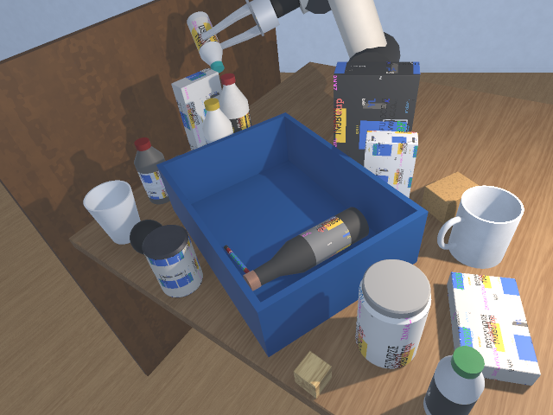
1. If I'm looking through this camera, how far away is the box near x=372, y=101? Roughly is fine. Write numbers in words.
seven hundred forty-five millimetres
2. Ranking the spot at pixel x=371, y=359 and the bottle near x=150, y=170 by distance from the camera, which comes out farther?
the bottle near x=150, y=170
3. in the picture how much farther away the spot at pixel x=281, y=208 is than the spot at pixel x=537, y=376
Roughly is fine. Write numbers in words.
three hundred eleven millimetres
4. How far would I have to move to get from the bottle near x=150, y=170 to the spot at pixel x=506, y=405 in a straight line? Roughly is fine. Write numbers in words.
seven hundred four millimetres
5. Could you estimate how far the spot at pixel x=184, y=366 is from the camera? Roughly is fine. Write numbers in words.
one thousand four hundred twenty-four millimetres
